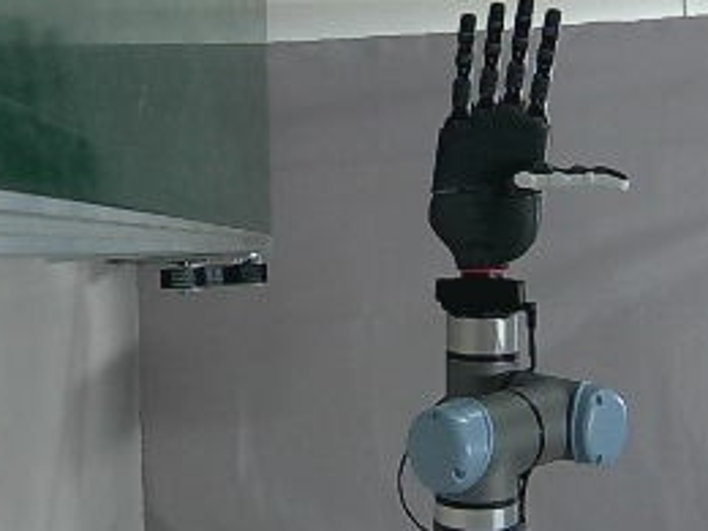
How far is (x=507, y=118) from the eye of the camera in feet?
4.129

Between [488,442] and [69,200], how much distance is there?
0.739m

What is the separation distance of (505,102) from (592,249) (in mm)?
417

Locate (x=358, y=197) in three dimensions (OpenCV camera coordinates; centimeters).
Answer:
(0.5, -9.0, 164.9)

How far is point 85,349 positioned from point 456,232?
0.415 meters

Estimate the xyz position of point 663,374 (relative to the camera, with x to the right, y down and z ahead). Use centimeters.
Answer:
(39.6, 13.8, 164.0)

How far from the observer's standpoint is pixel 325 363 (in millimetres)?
1654

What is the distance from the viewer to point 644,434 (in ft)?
5.386

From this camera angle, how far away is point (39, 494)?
1151 mm

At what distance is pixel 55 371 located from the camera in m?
1.213

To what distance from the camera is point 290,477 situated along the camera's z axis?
166.0 centimetres

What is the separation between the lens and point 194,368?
1.653m

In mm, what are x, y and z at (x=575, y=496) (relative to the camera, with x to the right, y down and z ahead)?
(283, 294, 1643)

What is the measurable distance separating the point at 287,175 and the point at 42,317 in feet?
1.792

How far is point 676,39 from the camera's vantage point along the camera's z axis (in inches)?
64.79

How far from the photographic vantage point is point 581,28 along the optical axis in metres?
1.652
